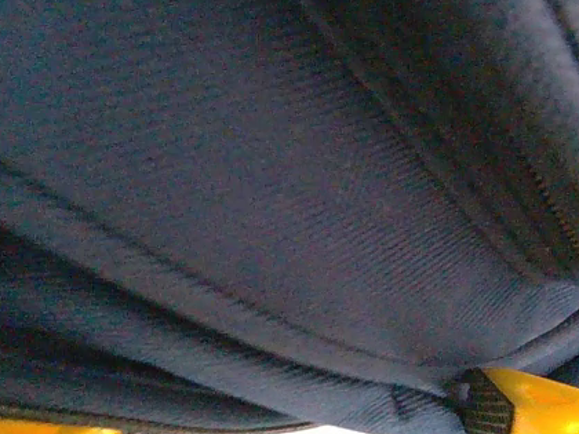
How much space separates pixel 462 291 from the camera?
0.262 ft

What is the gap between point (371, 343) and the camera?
0.079 meters

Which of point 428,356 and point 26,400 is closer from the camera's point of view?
point 26,400

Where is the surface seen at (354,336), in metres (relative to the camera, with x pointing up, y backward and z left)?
(-0.017, -0.077, -0.009)

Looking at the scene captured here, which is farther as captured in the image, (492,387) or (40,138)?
(492,387)

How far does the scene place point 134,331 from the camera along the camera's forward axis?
6.2cm

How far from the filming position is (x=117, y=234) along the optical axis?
0.056m

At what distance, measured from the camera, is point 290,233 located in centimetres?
6.7

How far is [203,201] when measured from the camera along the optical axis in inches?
2.41

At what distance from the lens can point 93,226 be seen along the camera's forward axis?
5.4cm

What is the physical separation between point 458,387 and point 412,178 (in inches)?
1.77

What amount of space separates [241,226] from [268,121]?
13mm

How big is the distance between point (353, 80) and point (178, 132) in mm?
20

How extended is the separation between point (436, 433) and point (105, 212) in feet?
0.230

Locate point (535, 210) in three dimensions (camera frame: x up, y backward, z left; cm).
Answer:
(0.1, -7.2, -3.3)

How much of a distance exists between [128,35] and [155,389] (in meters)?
0.042

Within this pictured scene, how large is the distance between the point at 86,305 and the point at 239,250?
1.8 cm

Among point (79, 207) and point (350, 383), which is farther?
point (350, 383)

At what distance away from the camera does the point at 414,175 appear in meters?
0.069

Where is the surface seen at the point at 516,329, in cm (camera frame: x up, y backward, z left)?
(-1.9, -8.9, -3.8)

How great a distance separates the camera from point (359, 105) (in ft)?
0.203
